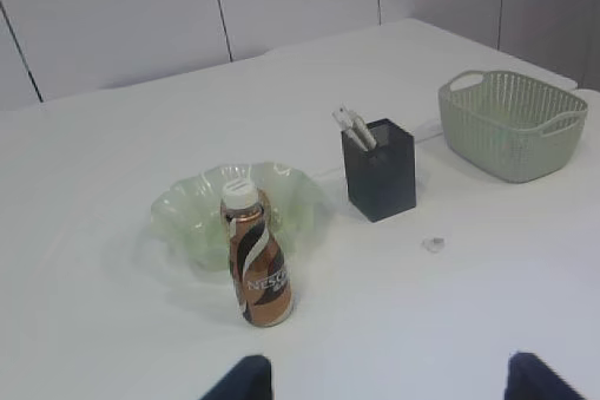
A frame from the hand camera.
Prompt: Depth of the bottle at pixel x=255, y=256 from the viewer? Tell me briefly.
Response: Approximately 22.7 inches.

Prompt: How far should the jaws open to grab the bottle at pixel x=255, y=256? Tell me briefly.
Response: About 2.0 inches, judging by the image.

